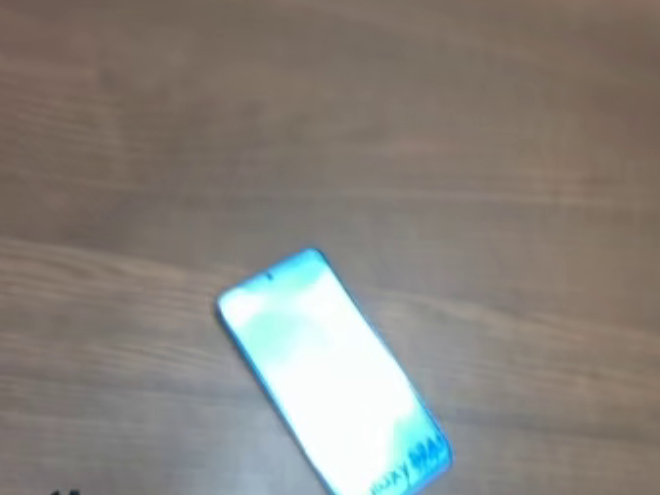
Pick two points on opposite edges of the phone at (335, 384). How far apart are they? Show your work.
Actual span ≈ 7.6 cm
Endpoints: (283, 418), (389, 350)
Span in the image = √((389 − 283)² + (418 − 350)²) = 126 px
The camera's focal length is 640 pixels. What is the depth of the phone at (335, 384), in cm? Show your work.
Depth = focal length × actual span ÷ span in the image = 640 × 7.6 ÷ 126 = 38.6 cm
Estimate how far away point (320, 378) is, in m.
0.379
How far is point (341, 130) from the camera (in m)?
0.441
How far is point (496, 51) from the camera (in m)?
0.503
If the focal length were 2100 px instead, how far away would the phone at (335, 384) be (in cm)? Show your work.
Depth = focal length × actual span ÷ span in the image = 2100 × 7.6 ÷ 126 = 126.7 cm
